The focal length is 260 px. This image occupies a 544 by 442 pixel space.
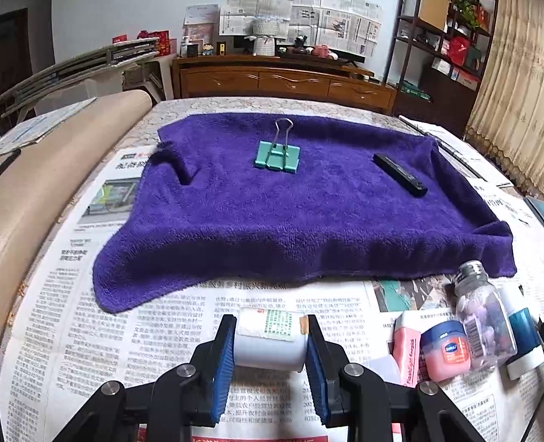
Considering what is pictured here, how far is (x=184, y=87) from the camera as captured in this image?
69.20 inches

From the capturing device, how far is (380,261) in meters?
0.16

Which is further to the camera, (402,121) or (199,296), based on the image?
(402,121)

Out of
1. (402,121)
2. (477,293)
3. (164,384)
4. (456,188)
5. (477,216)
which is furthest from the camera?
(402,121)

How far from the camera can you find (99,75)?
874mm

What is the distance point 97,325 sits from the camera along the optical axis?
12.3cm

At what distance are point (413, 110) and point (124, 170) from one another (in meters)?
2.55

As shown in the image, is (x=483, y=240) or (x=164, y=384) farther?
(x=483, y=240)

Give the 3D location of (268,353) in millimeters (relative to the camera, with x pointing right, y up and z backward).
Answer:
(-1, -53, -92)

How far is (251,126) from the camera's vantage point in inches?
11.65

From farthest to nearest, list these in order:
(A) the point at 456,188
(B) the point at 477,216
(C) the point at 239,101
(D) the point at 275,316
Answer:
(C) the point at 239,101, (A) the point at 456,188, (B) the point at 477,216, (D) the point at 275,316

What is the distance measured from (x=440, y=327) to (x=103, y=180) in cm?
33.7

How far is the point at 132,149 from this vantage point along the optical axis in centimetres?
29.7

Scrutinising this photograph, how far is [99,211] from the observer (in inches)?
7.98

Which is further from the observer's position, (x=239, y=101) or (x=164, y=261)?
(x=239, y=101)

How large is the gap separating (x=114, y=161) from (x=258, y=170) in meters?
0.19

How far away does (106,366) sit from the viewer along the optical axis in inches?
4.13

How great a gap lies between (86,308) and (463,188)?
0.39 meters

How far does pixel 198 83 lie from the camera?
175.4 centimetres

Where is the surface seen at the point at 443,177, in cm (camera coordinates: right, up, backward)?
(22.3, 6.5, -27.6)

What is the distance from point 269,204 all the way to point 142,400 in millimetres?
175

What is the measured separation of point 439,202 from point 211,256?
0.26 m

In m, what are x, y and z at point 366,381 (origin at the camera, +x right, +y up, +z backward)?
(0.029, -0.047, -0.061)
